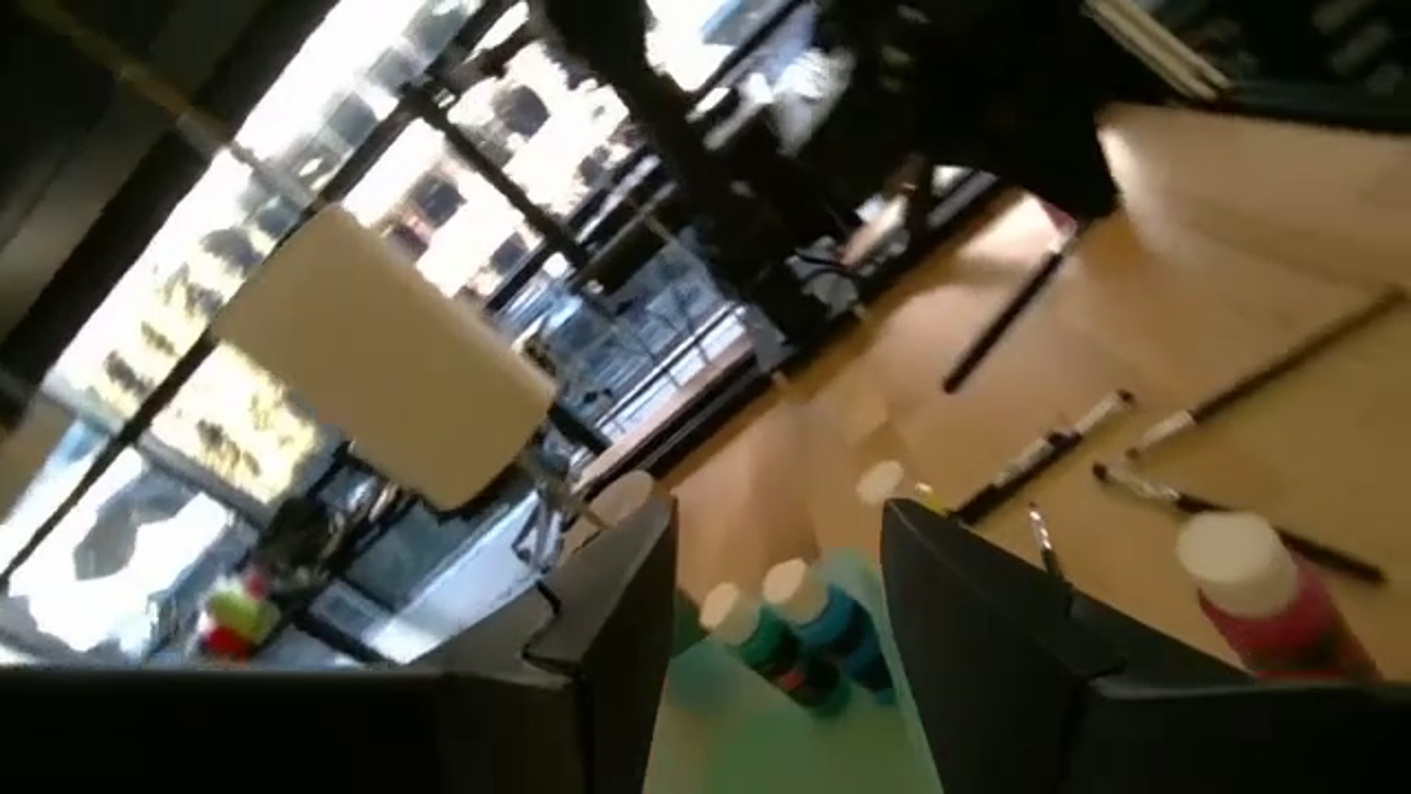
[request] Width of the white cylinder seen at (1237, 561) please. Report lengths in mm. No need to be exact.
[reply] 26 mm
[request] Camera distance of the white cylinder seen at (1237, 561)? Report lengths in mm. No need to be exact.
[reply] 215 mm
